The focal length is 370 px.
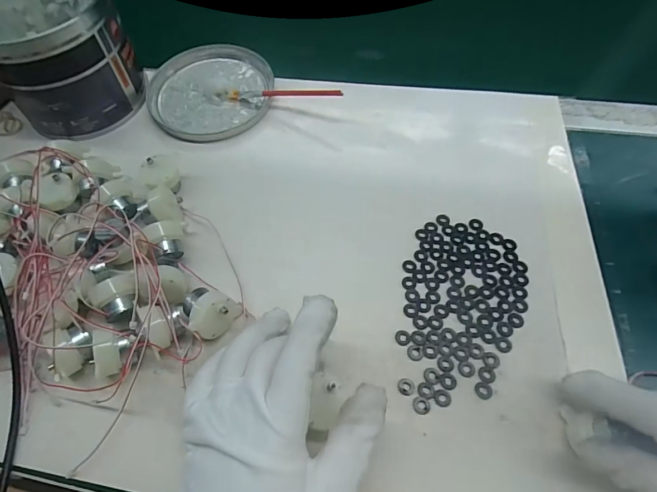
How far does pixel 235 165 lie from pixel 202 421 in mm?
219

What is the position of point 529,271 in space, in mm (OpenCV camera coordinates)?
(147, 19, 297)

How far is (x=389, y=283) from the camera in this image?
28.8 cm

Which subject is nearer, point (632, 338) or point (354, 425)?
point (354, 425)

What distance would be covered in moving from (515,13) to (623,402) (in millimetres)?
904

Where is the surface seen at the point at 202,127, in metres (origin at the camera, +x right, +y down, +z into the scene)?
(-0.128, -0.119, 0.362)

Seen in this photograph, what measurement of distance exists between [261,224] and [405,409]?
0.573 ft

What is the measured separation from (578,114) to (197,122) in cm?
36.4

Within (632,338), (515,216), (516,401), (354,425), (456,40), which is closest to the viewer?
(354,425)

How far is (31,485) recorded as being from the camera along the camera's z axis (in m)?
0.224

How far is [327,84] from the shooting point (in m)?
0.393

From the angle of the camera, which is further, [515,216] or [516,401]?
[515,216]

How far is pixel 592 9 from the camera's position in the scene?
0.779 m

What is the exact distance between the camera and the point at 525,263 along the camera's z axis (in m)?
0.300

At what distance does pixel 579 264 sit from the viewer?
0.993 feet

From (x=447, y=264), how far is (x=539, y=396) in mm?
102

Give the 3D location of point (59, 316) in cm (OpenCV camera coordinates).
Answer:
(-18.2, 4.8, 23.1)

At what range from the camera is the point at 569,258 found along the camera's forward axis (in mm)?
305

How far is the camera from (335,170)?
0.343m

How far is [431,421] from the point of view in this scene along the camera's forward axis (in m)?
0.243

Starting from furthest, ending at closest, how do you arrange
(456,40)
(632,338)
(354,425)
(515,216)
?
1. (456,40)
2. (515,216)
3. (632,338)
4. (354,425)

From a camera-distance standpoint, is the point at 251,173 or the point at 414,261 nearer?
the point at 414,261

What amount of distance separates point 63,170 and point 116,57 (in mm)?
116
